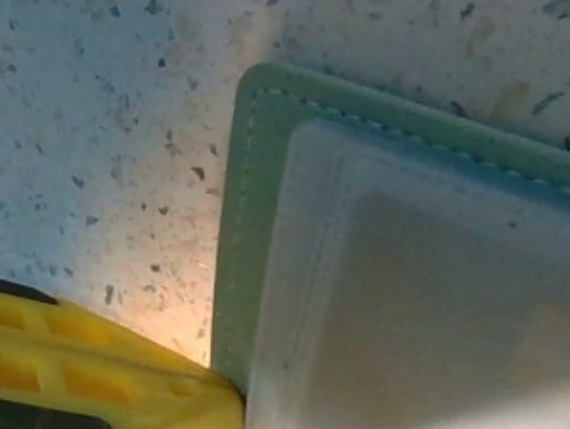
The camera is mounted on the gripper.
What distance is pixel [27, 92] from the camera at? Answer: Somewhere near 142 mm.
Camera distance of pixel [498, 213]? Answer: I'd estimate 84 mm.
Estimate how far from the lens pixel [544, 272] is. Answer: I'd estimate 82 mm.
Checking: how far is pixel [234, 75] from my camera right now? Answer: Its depth is about 112 mm.
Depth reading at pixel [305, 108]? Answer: Roughly 100 mm.
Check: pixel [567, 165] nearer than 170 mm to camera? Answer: Yes
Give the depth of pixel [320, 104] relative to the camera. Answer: Looks like 100 mm.
